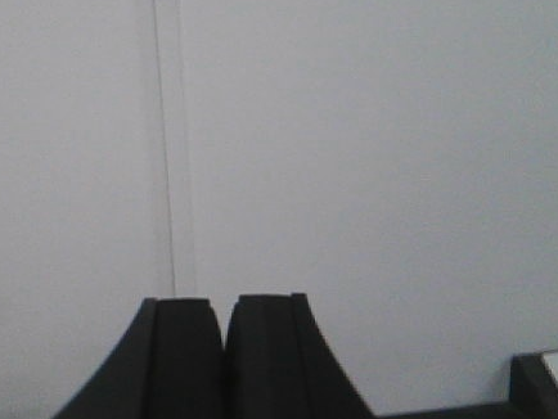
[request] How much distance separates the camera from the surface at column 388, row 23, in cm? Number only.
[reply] 77.3
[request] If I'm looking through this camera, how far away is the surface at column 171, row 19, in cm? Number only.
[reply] 71.0
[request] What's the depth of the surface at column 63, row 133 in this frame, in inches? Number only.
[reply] 27.8
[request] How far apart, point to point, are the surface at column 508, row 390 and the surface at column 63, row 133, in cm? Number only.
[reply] 68.7
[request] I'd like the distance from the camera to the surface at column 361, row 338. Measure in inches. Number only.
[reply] 33.6
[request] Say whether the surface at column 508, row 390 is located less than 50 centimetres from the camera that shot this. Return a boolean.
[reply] false
